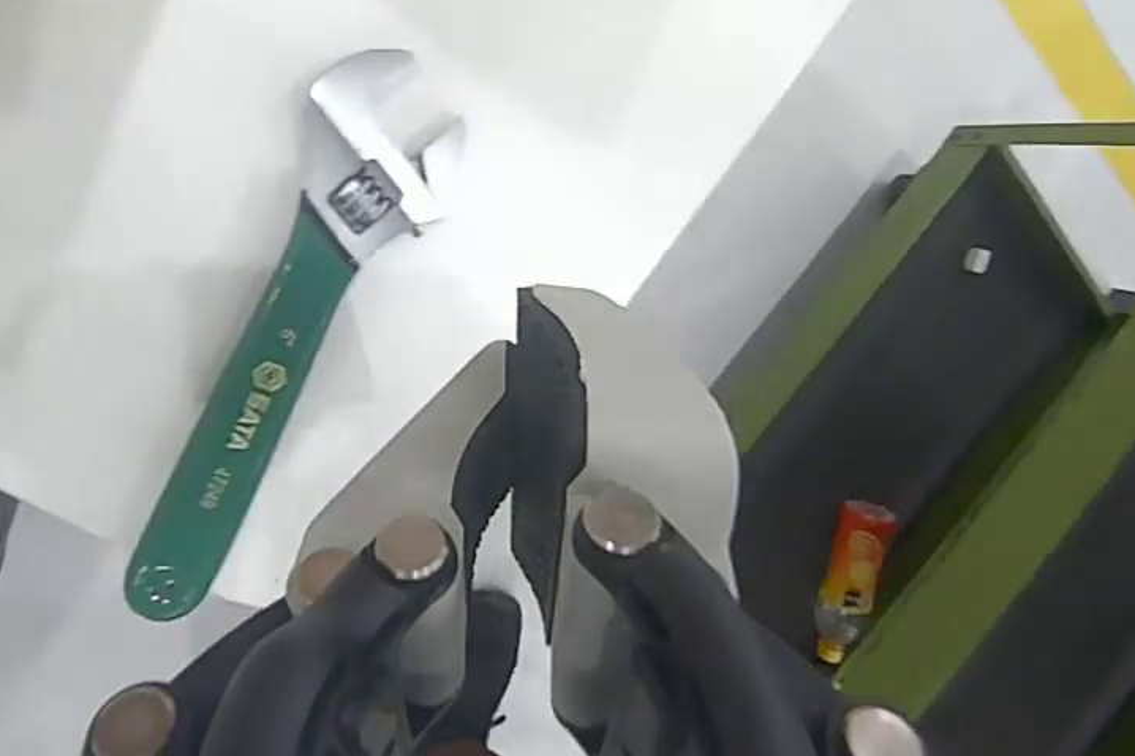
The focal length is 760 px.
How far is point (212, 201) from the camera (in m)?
0.182
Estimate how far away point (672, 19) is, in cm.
19.9
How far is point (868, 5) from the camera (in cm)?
88.4
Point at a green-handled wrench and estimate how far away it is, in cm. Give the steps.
Pixel: (367, 193)
Endpoints: (206, 594), (412, 55)
Span in pixels = sqrt((412 - 206)^2 + (594 - 55)^2) = 577 px
Physical span: about 14.5 cm
Distance = focal length * physical span / span in pixels = 760 * 14.5 / 577 = 19.1 cm
